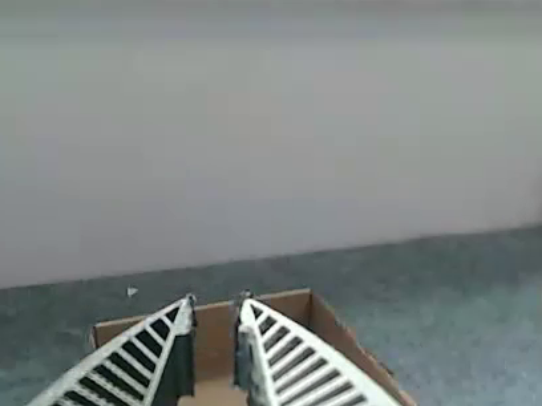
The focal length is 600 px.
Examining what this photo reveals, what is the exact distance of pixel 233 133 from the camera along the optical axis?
505mm

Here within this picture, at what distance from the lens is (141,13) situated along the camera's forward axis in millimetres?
442

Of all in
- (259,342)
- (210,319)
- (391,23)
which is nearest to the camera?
(259,342)

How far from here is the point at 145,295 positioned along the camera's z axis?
19.54 inches

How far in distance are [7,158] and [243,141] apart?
0.627 feet

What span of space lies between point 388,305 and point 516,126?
8.99 inches

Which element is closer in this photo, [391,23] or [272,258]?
[391,23]

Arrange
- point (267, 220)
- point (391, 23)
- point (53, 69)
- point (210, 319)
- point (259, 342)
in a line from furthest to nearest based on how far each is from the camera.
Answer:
point (267, 220) → point (391, 23) → point (53, 69) → point (210, 319) → point (259, 342)

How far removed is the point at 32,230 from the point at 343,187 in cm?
27.8

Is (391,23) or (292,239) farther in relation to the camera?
(292,239)

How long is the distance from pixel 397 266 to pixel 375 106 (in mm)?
149

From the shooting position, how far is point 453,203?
0.610 m

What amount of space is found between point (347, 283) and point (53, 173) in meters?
0.266

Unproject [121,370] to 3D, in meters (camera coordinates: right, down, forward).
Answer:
(-0.025, 0.028, 0.096)

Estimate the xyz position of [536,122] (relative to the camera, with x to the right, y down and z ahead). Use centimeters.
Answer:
(25.4, -7.7, 60.0)

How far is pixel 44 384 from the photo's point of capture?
389mm

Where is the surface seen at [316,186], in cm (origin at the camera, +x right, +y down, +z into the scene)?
(4.2, -1.5, 55.3)

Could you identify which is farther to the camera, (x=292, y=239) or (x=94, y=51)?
(x=292, y=239)

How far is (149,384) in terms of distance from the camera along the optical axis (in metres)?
0.095

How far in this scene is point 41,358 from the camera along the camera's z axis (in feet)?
1.352

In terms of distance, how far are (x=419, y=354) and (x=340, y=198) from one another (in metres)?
0.175

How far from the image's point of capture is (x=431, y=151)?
0.576 m

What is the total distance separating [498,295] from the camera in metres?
0.525
